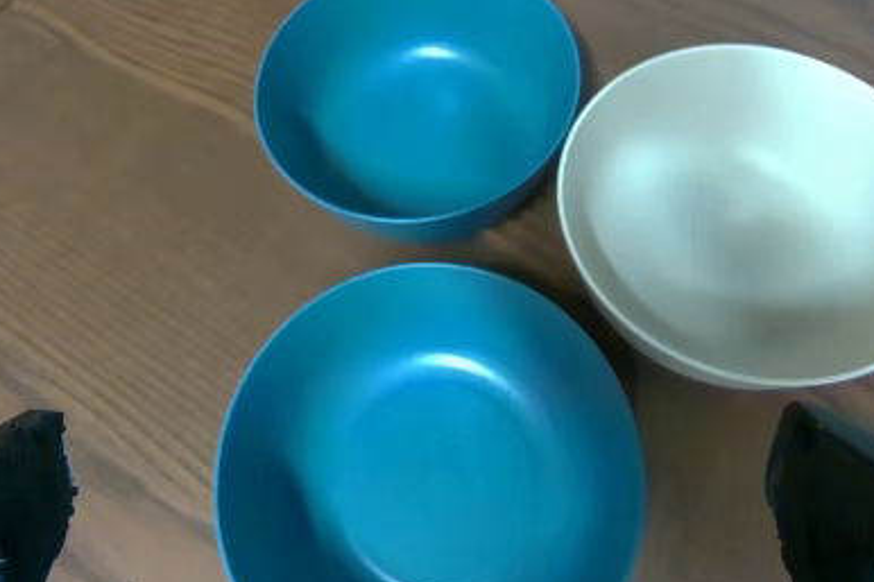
- vertical offset of the blue bowl @ (431, 469) from the tool axis in the tool frame in cm? Round it.
- down: 19cm
- How far should I advance the hand so its fingertips are level with the white cup @ (764, 204) in cm? Round it.
- 27cm
- Would the hand remain short of the blue bowl @ (431, 469) following a 40cm forward move along its axis? Return a boolean.
- false
- Is the white cup @ (764, 204) left or right of the gripper, and by how much in cm? Round it.
- right: 19cm
- If the gripper were to line up with the blue bowl @ (431, 469), would it shift left or right?
- right
